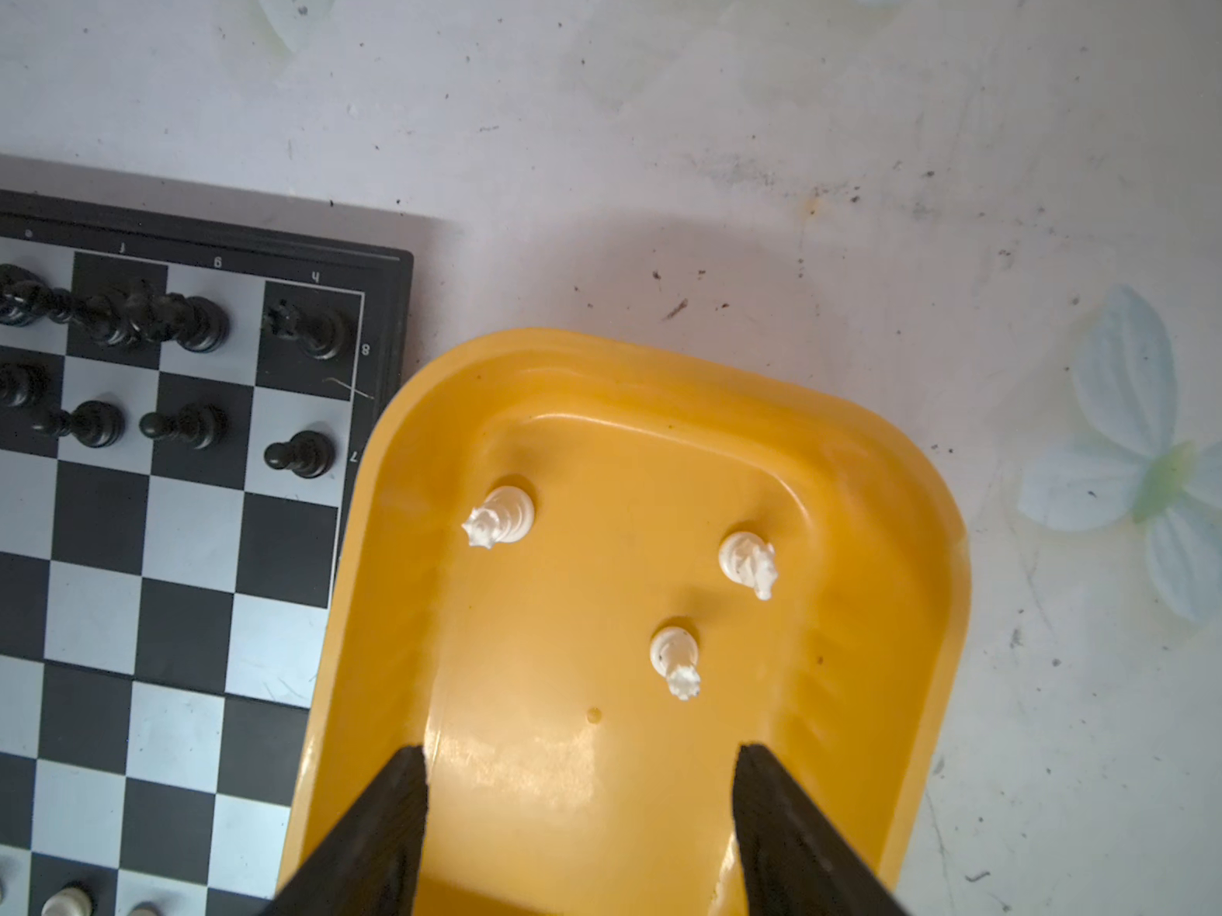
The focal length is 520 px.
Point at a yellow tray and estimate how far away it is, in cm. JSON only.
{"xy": [483, 655], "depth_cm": 20.4}
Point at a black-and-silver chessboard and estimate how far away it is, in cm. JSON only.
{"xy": [90, 597], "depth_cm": 19.4}
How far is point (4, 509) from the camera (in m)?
0.193
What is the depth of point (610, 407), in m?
0.189
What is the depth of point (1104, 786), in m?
0.199
